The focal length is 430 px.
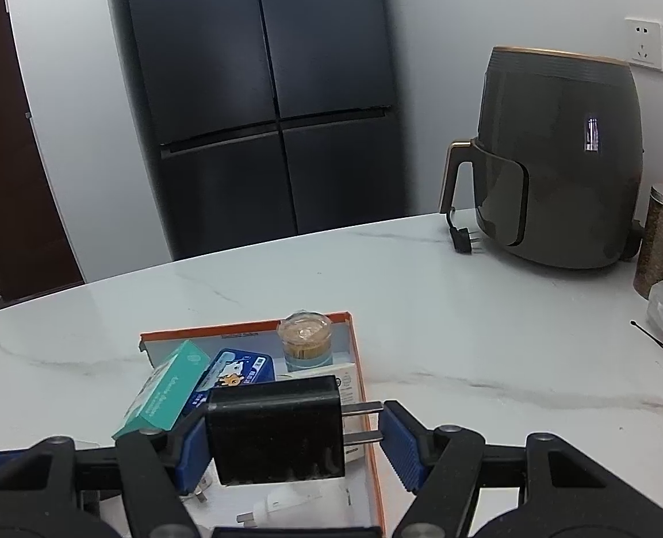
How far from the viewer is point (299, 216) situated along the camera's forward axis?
1459mm

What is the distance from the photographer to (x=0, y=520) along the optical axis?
43 millimetres

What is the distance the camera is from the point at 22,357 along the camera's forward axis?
1.562ft

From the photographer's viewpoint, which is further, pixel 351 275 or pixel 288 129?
pixel 288 129

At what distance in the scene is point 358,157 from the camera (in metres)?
1.416

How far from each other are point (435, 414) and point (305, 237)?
41.6cm

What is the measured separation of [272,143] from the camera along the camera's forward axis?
4.355 ft

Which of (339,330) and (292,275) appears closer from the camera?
(339,330)

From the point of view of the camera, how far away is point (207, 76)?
1.194m

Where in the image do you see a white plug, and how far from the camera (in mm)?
(288, 502), 239 mm

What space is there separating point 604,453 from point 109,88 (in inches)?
54.88

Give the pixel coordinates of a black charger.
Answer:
(274, 439)

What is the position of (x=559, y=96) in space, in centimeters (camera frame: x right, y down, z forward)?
(27.5, -21.1, 43.5)

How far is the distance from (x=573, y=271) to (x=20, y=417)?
72.5 cm

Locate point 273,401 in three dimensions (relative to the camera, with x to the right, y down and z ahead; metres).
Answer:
(-0.016, 0.036, 0.113)

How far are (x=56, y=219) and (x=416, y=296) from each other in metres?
2.172

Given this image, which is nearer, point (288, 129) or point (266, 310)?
point (266, 310)

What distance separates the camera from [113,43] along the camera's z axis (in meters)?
1.037

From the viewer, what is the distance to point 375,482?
24.7 centimetres
